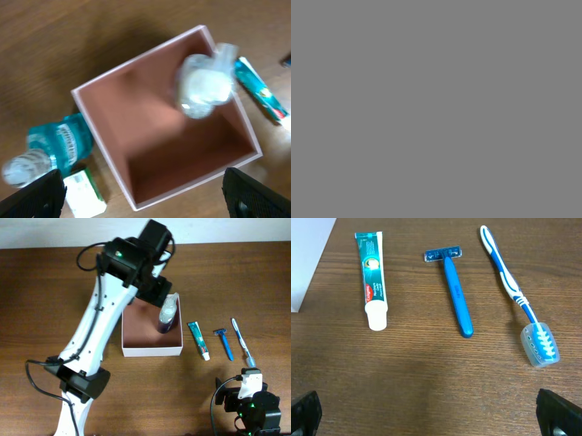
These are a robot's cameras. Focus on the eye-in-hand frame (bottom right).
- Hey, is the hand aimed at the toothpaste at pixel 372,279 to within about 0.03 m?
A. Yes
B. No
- B. No
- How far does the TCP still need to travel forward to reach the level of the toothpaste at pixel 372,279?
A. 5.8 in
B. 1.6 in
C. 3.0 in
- A. 5.8 in
